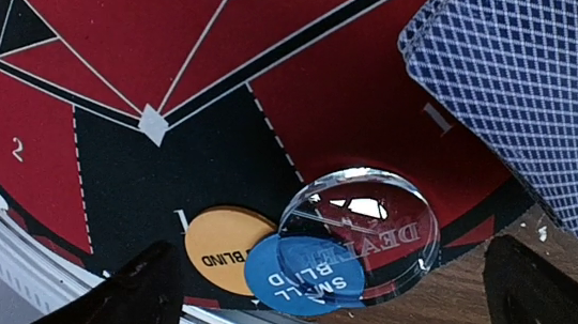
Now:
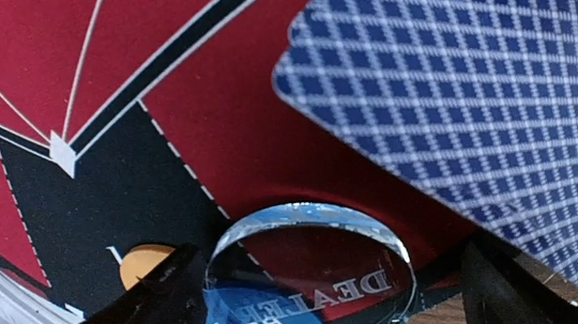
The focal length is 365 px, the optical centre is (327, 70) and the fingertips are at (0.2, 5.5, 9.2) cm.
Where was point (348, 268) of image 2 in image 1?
[390, 220]
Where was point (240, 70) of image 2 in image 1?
[336, 67]
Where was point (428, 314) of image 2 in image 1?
[440, 274]
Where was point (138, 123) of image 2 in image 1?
[240, 101]
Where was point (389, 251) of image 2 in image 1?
[422, 208]
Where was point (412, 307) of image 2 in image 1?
[434, 257]
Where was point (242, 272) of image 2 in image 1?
[309, 223]
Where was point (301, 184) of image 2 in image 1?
[363, 154]
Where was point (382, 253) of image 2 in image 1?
[417, 210]
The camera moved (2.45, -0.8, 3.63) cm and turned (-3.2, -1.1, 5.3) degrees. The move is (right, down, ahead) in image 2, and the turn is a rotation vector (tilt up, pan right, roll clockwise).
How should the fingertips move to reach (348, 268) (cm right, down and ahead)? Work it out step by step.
Match in image 1: (390, 220)
Lens distortion: too large to triangulate
Depth by eye ~ 8.5 cm
Right of the camera ~ 0.5 cm
Down from the camera ~ 5.1 cm
From the fingertips = (right, down, depth) - fingertips = (0.5, 5.1, 8.5) - (0.2, 5.5, 9.2) = (0.3, -0.4, -0.7) cm
Would the fingertips close on that exact spot? yes
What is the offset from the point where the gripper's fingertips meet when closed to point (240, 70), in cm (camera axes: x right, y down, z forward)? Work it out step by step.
Match in image 1: (336, 67)
Lens distortion: small
Without the rotation = (336, 67) rotated by (3.2, 1.1, -5.3) degrees = (342, 45)
Shift in x = 342 - 240 = 102 px
Pixels from centre = 342 - 327 = 15 px
Depth = (focal length * move right - pixels from centre * move ahead) / shift = (365 * 2.45 - 15 * 3.63) / 102 = (894.25 - 54.45) / 102 = 839.8 / 102 = 8.2 cm
Right of the camera = (x - centre x) * depth / focal length = (240 - 327) * 8.2 / 365 = -2.0 cm
Down from the camera = (y - centre y) * depth / focal length = (70 - 70) * 8.2 / 365 = 0.0 cm
From the fingertips = (right, down, depth) - fingertips = (-2.0, 0.0, 8.2) - (0.2, 5.5, 9.2) = (-2.2, -5.5, -1.0) cm
Would the fingertips close on that exact spot? no
